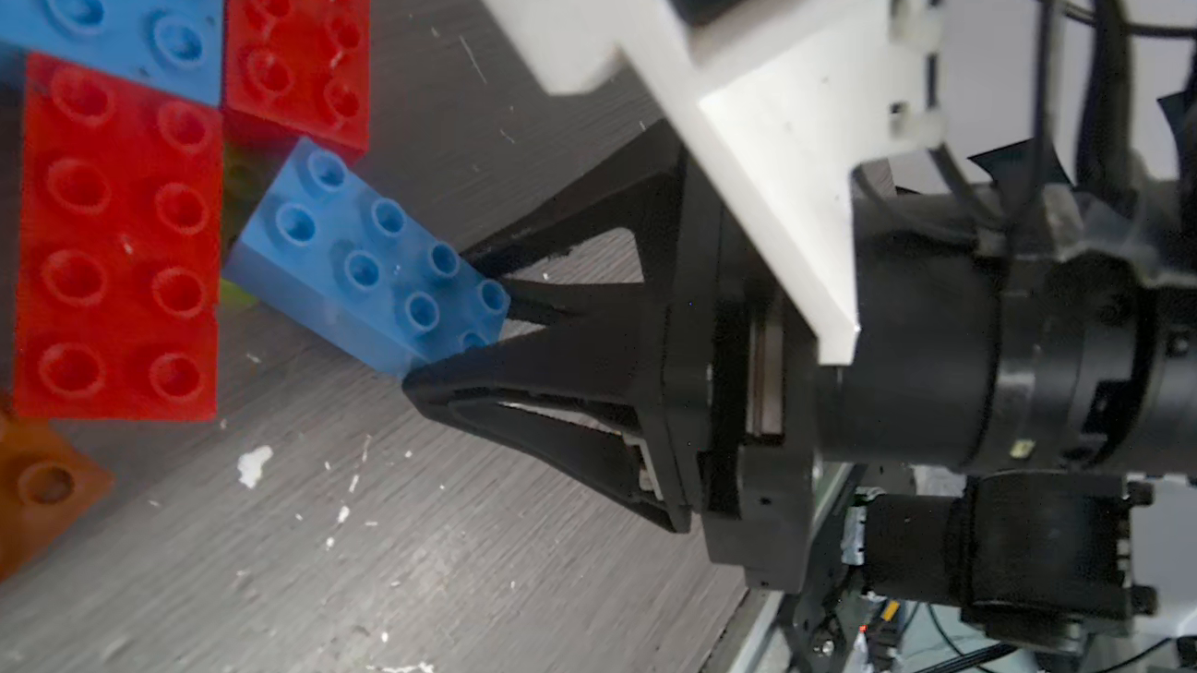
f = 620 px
In image coordinates where x increases rightward, what sign, negative or positive, does the horizontal displacement from the blue brick located at x=336, y=259 to the red lego brick located at x=121, y=210 have? Format: JSON
=> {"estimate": "negative"}
To line the blue brick located at x=336, y=259 up horizontally with the red lego brick located at x=121, y=210 in the image, which way should it slide, left or right? Format: JSON
=> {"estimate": "left"}
